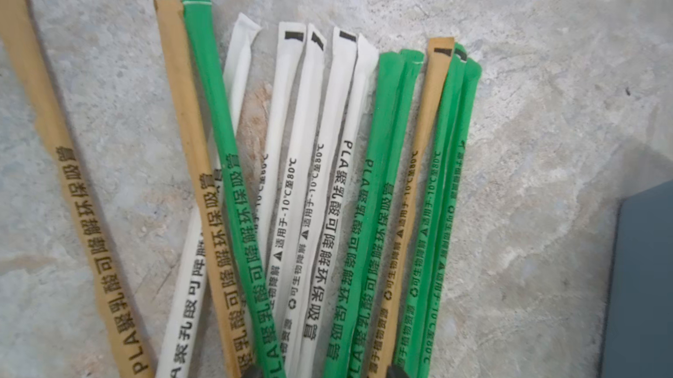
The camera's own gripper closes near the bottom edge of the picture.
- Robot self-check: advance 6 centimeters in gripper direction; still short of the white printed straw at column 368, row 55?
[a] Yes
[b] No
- a
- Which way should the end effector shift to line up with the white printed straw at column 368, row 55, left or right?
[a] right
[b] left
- a
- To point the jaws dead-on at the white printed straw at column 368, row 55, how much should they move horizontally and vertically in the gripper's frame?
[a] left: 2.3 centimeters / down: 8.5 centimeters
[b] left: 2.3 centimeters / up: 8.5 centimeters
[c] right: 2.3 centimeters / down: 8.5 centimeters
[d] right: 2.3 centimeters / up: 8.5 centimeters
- d
